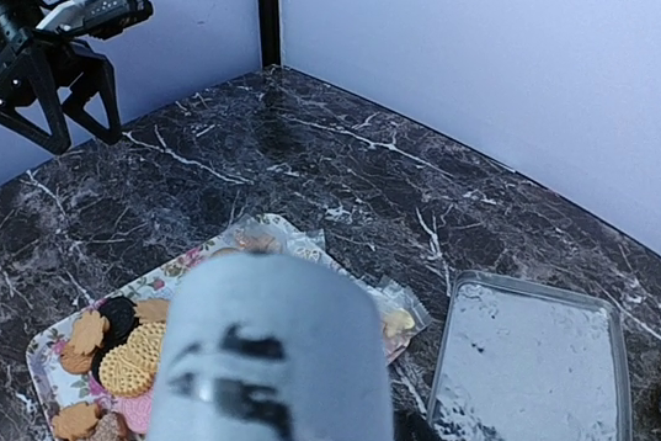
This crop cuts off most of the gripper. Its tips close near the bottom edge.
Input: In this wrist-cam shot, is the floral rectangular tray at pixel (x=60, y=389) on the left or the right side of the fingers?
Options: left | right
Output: left
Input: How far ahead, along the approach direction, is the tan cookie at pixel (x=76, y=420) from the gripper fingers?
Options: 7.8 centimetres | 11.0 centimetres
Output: 11.0 centimetres
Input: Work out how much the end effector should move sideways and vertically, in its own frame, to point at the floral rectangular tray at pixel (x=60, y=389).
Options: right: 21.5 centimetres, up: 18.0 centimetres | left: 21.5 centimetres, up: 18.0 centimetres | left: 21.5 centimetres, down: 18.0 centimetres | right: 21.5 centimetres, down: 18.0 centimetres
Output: left: 21.5 centimetres, down: 18.0 centimetres
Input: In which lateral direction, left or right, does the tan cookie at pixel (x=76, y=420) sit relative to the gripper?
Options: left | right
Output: left
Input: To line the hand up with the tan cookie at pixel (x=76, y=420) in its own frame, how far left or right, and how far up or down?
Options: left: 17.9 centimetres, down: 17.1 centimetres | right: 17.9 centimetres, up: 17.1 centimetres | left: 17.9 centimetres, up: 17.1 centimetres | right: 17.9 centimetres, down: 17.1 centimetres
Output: left: 17.9 centimetres, down: 17.1 centimetres
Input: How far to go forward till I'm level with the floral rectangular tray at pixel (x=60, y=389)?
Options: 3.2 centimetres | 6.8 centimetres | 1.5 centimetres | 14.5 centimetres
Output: 14.5 centimetres
